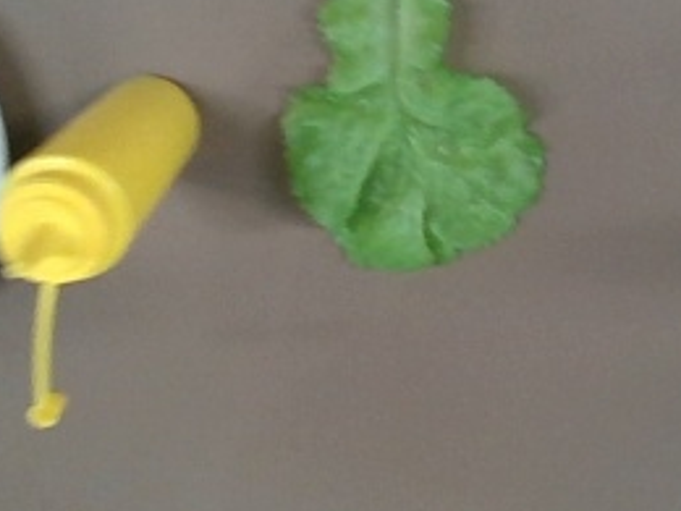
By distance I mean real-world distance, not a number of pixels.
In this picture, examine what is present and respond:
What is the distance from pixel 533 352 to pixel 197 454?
190mm

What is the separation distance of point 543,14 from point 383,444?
243 mm

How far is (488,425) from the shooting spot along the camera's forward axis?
0.544 m

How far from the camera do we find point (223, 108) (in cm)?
48.7

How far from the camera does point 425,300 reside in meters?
0.518

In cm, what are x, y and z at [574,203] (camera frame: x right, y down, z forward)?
(11.5, -2.6, 49.2)

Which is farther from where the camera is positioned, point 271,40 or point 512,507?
point 512,507

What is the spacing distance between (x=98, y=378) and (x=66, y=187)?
223 mm

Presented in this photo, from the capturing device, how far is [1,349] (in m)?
0.548

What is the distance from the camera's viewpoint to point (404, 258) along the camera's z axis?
493 mm

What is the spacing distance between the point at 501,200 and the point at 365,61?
0.305ft

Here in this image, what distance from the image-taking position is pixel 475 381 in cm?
53.4

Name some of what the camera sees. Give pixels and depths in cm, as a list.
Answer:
- yellow squeeze bottle (95, 179): 35.7 cm

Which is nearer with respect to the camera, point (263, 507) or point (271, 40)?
point (271, 40)

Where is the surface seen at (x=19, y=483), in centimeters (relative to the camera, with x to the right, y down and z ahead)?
(-17.6, 12.5, 58.0)

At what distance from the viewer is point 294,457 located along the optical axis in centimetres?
56.0

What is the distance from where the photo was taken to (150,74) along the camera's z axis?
482 mm
